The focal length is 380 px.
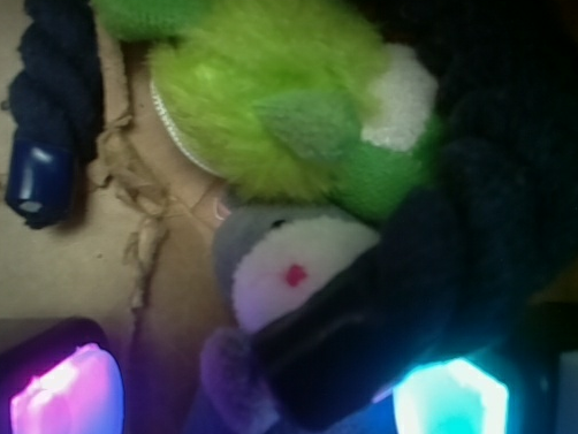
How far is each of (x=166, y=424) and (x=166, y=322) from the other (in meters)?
0.02

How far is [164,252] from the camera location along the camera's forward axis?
0.08 metres

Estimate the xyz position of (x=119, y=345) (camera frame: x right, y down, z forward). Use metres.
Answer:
(-0.035, 0.027, 0.076)

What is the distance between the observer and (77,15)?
62 millimetres

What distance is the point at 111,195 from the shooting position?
0.08 meters

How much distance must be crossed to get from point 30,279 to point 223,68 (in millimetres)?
57

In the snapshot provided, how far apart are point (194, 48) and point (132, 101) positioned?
2.2 cm

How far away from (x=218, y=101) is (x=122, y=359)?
56 mm

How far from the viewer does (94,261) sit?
75mm

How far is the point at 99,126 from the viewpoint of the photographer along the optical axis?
6.8cm

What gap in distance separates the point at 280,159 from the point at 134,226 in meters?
0.04

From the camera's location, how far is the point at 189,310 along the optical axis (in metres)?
0.08

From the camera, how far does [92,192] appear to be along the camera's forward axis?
0.245 feet

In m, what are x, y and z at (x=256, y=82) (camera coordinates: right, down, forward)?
(-0.005, -0.021, 0.059)

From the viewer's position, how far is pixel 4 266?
70mm

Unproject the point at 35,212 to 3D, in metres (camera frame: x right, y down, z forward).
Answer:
(-0.044, -0.001, 0.062)

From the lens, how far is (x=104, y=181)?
0.07 m
